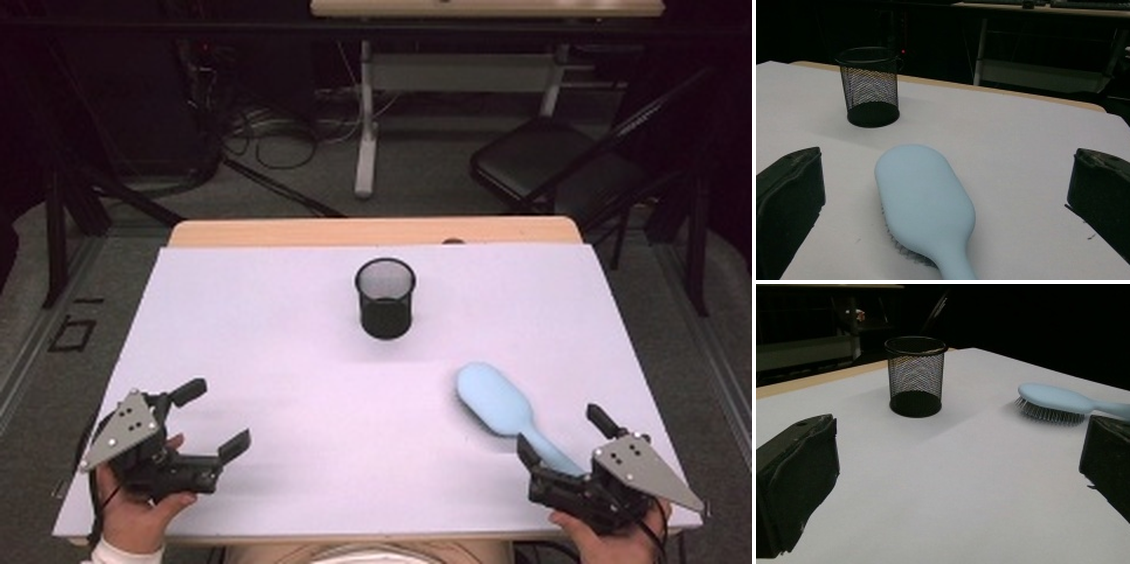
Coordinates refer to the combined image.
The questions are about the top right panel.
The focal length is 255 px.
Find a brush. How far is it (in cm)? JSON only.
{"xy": [927, 201], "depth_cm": 20.0}
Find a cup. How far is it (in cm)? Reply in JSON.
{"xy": [869, 86], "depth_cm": 34.5}
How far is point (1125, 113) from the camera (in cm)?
93.0
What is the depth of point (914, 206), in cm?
19.6
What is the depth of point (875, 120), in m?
0.37
